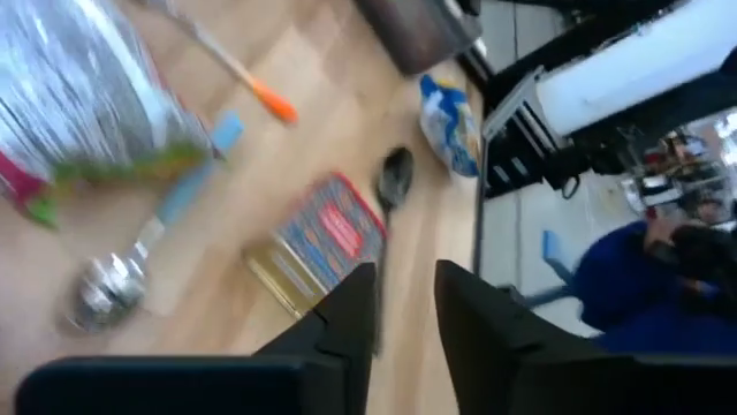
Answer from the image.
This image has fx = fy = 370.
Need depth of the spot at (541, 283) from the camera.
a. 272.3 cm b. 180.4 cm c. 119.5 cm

a.

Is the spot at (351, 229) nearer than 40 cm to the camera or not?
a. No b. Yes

b.

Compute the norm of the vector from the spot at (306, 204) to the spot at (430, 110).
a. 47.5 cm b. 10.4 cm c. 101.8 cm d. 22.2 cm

d.

